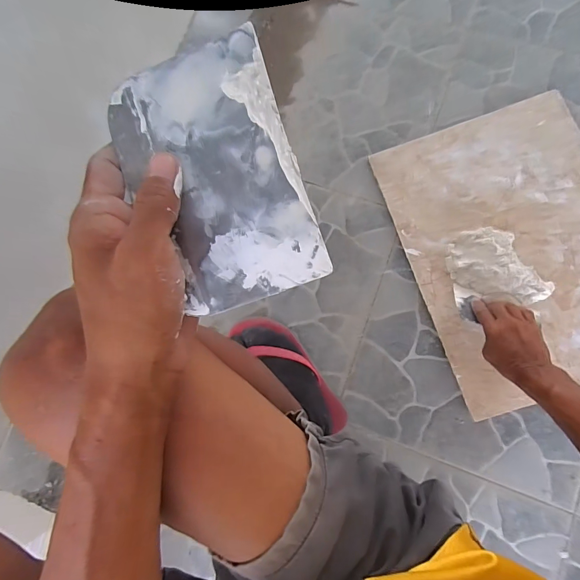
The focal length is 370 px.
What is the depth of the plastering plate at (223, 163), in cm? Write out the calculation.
Opposite edges: (168, 58), (249, 303)
True size ~ 14.3 cm
Size in the image = sqrt((249 - 168)**2 + (303 - 58)**2) = 258 px
Depth = focal length * true size / size in the image = 370 * 14.3 / 258 = 20.5 cm
